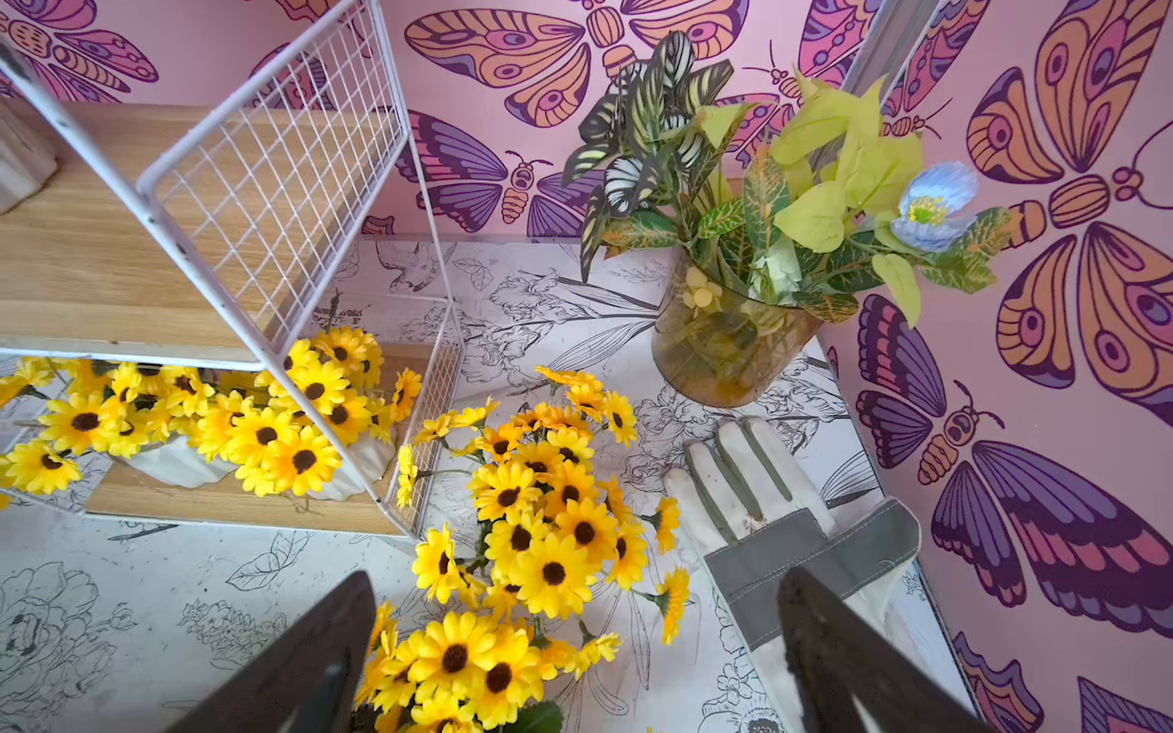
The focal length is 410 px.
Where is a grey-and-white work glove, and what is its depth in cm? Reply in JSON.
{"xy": [759, 525], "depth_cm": 37.9}
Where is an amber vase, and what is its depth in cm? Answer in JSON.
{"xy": [723, 347], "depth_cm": 38.9}
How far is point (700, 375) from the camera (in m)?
0.437
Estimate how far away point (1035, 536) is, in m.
0.313
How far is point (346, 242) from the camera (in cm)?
21.8
